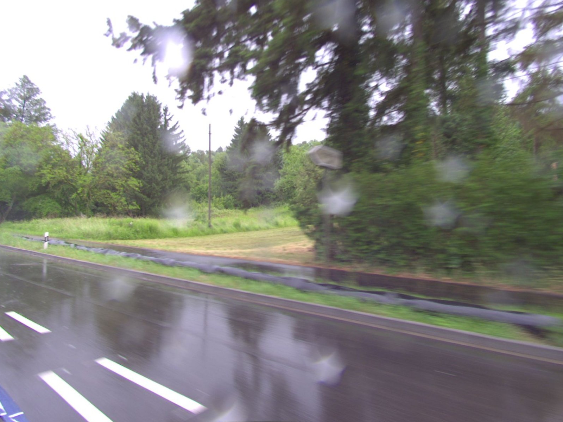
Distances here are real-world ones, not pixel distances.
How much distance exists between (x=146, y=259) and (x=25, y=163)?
131 ft

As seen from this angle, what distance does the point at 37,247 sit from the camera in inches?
627

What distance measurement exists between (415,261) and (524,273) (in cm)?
222

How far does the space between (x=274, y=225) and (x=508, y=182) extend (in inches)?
1530

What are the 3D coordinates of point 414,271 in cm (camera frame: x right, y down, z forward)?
(330, 147, 891)

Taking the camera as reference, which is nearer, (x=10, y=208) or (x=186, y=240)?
(x=186, y=240)

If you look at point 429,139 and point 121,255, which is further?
point 121,255

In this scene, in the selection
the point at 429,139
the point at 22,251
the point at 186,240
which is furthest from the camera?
the point at 186,240

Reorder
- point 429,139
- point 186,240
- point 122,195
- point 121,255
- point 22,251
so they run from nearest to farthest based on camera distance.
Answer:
point 429,139, point 121,255, point 22,251, point 186,240, point 122,195

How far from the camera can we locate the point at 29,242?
1814 centimetres

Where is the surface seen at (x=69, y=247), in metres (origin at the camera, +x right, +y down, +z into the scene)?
(-9.44, 1.59, 15.21)

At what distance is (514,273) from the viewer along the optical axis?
7.94m

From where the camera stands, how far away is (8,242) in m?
19.1

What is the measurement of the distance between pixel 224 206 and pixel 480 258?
2515 inches

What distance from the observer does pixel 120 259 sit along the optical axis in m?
11.5

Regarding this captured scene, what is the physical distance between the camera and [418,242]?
8798mm

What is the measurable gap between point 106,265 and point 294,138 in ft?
26.5

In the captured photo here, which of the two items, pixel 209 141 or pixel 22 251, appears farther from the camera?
pixel 209 141

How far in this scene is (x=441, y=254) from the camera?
869 centimetres

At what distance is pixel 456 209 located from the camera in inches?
323

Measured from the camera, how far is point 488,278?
797cm

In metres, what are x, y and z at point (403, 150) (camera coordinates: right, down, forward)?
(4.49, -2.17, 13.18)

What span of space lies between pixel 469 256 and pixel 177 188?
56642 mm
